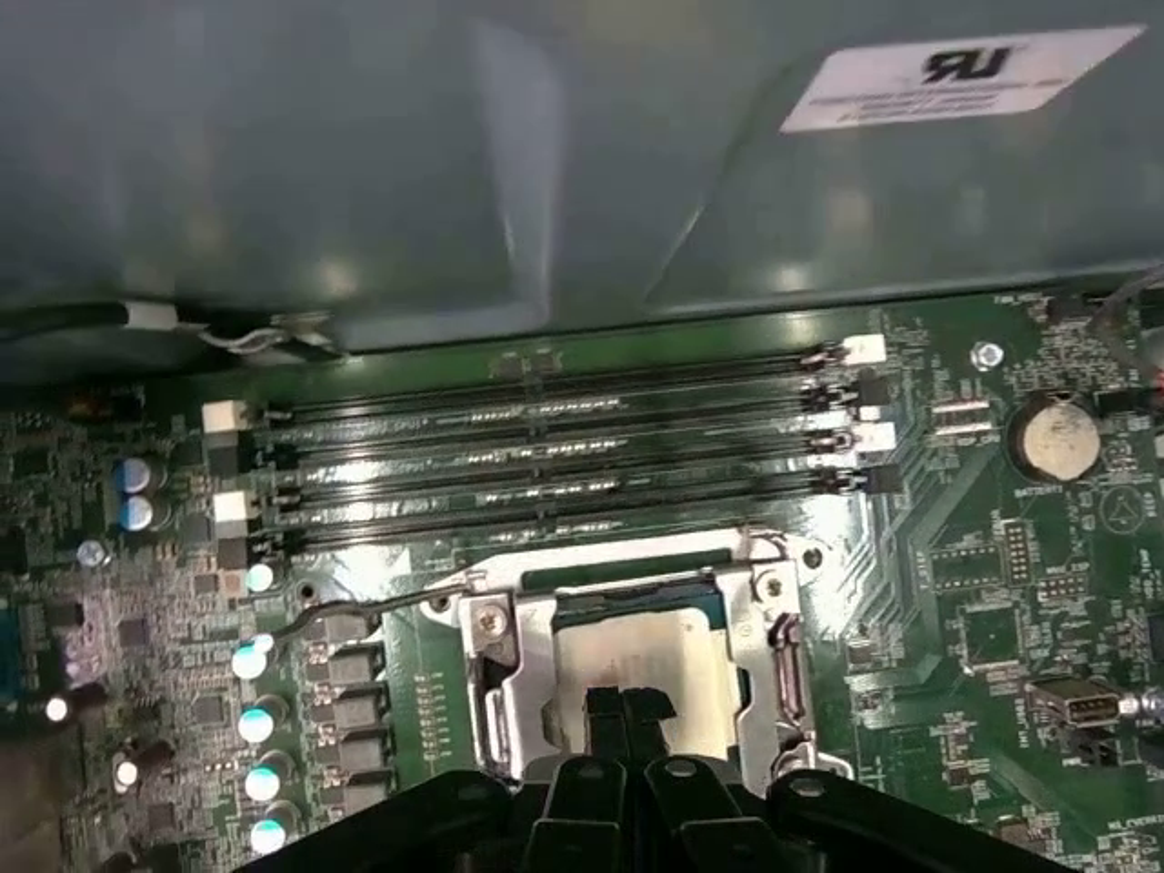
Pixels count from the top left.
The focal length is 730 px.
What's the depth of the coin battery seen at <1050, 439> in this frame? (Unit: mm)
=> 180 millimeters
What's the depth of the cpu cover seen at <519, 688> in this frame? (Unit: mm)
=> 172 millimeters
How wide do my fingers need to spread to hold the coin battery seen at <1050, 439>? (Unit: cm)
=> 2.2 centimeters
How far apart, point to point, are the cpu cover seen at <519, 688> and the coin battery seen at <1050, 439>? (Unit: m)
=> 0.146 meters
